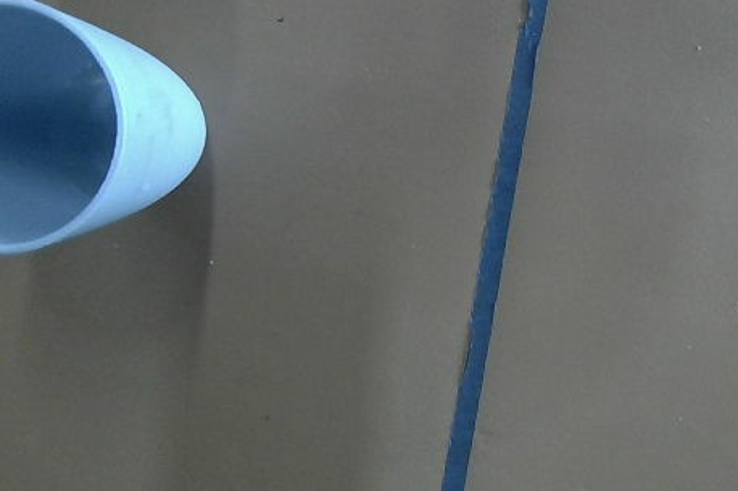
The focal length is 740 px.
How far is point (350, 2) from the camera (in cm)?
32.7
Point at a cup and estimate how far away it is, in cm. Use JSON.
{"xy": [66, 129], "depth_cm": 31.9}
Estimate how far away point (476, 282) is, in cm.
32.9
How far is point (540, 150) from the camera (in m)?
0.327
